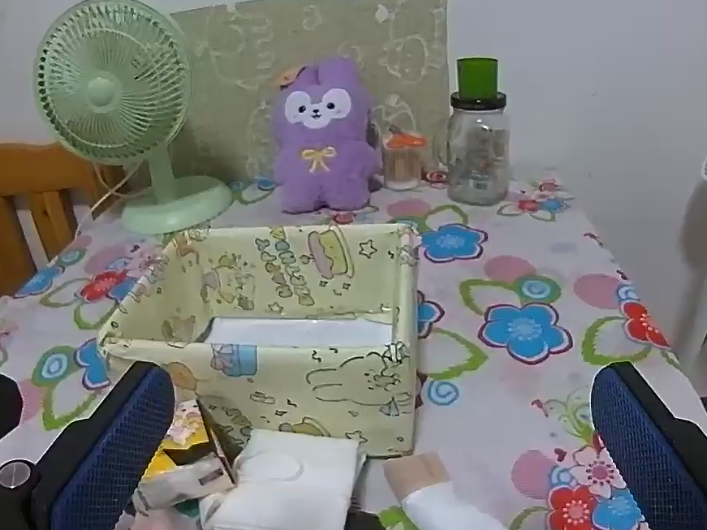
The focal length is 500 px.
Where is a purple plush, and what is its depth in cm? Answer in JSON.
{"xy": [326, 163], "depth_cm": 63.2}
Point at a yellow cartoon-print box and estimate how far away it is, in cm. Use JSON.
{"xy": [357, 273], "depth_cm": 39.8}
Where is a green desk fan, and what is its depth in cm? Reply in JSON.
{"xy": [114, 68], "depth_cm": 49.4}
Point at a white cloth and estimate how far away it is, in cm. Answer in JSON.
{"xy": [290, 504], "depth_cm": 21.6}
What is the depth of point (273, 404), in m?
0.276
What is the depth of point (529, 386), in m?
0.347
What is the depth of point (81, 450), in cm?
6.9
